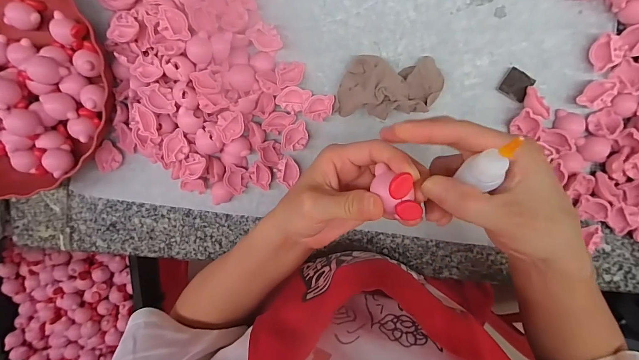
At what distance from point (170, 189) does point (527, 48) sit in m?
0.434

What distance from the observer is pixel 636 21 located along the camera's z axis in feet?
1.045

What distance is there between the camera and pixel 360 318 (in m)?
0.246

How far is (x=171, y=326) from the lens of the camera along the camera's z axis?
12.42 inches

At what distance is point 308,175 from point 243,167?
151mm

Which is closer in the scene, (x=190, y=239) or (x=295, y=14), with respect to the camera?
(x=295, y=14)

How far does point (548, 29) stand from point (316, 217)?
0.326 m

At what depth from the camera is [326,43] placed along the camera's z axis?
361 mm

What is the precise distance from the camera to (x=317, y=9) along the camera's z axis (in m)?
0.356

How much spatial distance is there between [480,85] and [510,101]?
37 millimetres

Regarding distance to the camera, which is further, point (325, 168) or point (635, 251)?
point (635, 251)

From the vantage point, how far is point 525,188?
0.195m

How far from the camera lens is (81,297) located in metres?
0.626

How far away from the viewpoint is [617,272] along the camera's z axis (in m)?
0.370

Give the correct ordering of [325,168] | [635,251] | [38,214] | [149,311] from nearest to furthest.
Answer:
[325,168], [149,311], [635,251], [38,214]

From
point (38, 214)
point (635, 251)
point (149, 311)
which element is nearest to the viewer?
point (149, 311)

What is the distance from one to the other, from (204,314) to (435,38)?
378mm

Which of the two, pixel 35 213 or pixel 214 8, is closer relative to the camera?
pixel 214 8

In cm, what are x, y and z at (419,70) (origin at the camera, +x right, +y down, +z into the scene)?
(10.6, -11.7, 34.5)

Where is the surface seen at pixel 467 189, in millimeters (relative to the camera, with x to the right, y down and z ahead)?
(88, 6, 194)

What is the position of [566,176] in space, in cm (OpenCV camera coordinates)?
(25.9, -0.4, 34.1)

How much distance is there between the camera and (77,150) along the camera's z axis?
1.246ft

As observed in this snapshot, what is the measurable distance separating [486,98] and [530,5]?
102 millimetres
